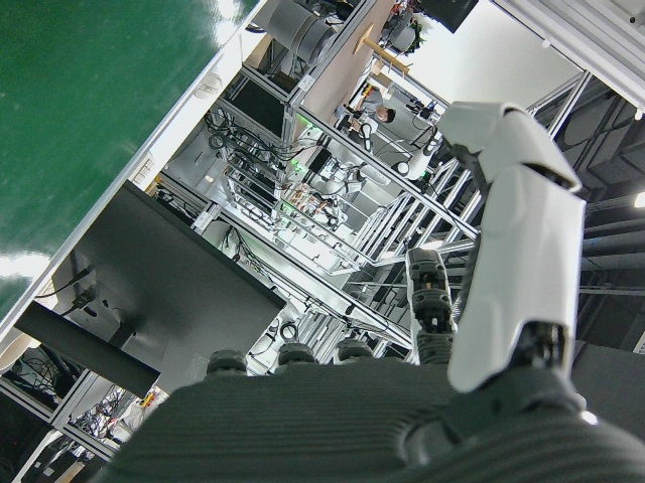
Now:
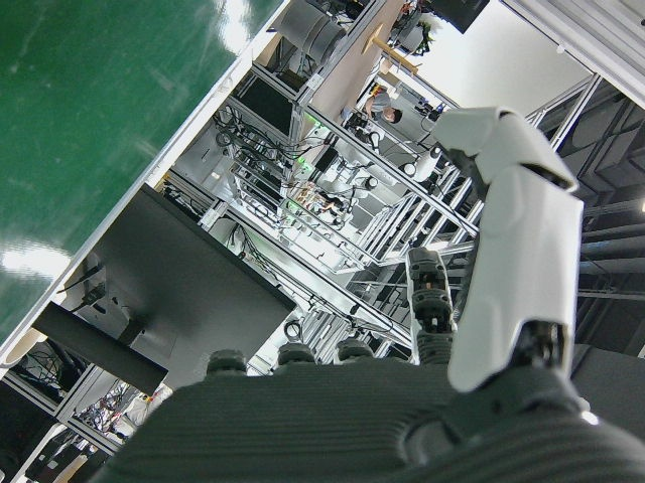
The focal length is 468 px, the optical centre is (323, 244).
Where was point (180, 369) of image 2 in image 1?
[173, 371]
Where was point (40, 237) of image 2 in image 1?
[19, 238]
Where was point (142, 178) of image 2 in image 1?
[123, 175]
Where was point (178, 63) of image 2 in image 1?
[155, 57]
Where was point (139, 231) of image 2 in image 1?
[127, 232]
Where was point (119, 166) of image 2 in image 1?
[98, 162]
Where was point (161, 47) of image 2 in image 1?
[136, 40]
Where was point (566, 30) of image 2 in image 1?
[551, 25]
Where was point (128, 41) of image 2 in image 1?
[101, 33]
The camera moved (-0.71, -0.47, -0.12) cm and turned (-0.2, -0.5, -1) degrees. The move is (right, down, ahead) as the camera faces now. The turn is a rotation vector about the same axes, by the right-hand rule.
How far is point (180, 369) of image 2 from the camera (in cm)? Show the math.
Match in image 1: (173, 371)
Lens distortion: small
Corrected for the turn = (173, 371) rotated by (0.2, 0.5, 1) degrees = (175, 366)
Parallax in x = 175 - 180 = -5 px, too small to triangulate
Estimated depth ≈ 71.4 cm
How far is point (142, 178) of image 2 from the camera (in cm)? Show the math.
Match in image 1: (123, 175)
Lens distortion: small
Corrected for the turn = (123, 175) rotated by (0.2, 0.5, 1) degrees = (129, 170)
Parallax in x = 129 - 142 = -13 px
Pixels from centre = 129 - 323 = -194 px
Depth = (focal length · move right - pixels from centre · move ahead) / parallax = (468 · (-0.71) - (-194) · (-0.12)) / (-13) = (-332.28 - 23.28) / (-13) = -355.56 / (-13) = 27.4 cm
